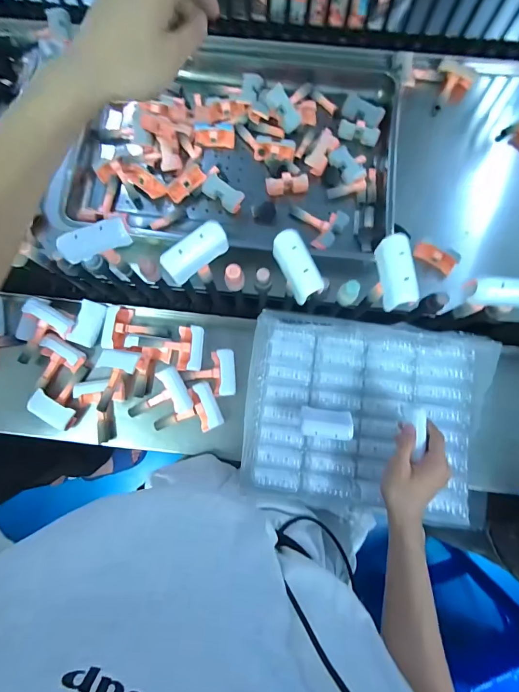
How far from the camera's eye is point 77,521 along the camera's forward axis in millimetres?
278

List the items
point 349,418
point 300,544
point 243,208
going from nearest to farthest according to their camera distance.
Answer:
point 300,544 < point 349,418 < point 243,208

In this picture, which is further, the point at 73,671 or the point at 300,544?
the point at 300,544

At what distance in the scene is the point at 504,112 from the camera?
93.2cm

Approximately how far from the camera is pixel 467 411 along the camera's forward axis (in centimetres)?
55.1

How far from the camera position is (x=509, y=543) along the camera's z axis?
80.8cm

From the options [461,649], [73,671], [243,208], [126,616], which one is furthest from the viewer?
[461,649]

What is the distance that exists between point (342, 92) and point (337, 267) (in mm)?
437

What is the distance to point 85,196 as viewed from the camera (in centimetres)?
68.6

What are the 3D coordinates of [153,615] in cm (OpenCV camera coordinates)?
(-7.5, 19.1, 25.7)

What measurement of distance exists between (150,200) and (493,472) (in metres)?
0.879

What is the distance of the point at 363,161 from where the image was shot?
694mm

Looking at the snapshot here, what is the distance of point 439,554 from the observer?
132.5 centimetres

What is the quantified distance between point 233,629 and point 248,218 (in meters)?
0.619

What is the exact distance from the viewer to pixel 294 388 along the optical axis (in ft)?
1.883

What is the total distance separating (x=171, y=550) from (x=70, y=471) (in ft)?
3.769

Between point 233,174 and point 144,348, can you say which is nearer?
point 144,348

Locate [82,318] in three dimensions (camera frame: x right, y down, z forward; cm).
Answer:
(-30.4, -4.8, 62.1)

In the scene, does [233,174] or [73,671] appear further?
[233,174]

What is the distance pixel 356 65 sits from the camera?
0.743 meters

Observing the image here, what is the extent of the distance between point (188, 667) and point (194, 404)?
384 mm

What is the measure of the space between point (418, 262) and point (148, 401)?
1.767 ft

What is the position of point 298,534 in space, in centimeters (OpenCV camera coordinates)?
(5.2, 25.1, 48.3)
